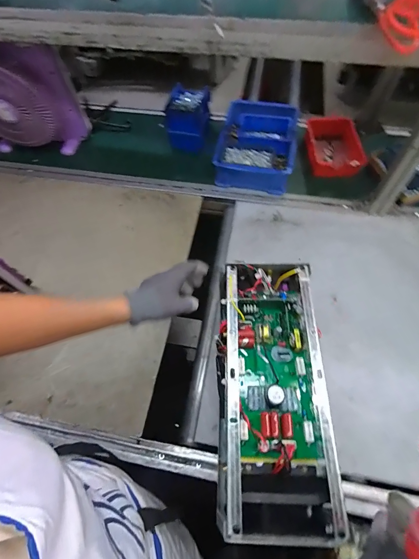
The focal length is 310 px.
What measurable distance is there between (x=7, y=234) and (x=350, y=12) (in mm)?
940

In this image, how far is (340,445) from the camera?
55.5 cm

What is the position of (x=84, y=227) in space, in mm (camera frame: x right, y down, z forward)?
(-345, -145, 838)

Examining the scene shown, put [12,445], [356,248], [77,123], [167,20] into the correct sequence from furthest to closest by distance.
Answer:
1. [77,123]
2. [356,248]
3. [167,20]
4. [12,445]

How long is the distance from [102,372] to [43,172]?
0.65 m

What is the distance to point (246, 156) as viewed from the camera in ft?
2.84

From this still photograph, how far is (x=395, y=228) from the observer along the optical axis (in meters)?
0.79

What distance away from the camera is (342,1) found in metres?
0.58

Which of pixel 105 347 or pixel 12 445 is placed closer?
pixel 12 445

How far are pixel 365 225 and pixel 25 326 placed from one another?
788 millimetres

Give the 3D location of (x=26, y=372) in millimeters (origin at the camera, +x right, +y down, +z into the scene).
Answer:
(-369, 186, 624)

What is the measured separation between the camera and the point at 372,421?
0.58 metres

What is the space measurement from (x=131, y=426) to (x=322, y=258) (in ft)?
1.85

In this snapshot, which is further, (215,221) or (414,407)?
(215,221)

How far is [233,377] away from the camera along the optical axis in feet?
1.31

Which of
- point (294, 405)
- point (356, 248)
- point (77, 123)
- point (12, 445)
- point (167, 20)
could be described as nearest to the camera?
point (12, 445)

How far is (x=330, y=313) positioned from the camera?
67.2cm

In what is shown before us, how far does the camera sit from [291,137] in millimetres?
858

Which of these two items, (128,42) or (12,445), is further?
(128,42)

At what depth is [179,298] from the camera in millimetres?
456

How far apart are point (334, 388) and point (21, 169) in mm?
1029

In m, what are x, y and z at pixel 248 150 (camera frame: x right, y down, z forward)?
(0.112, -0.369, 0.865)
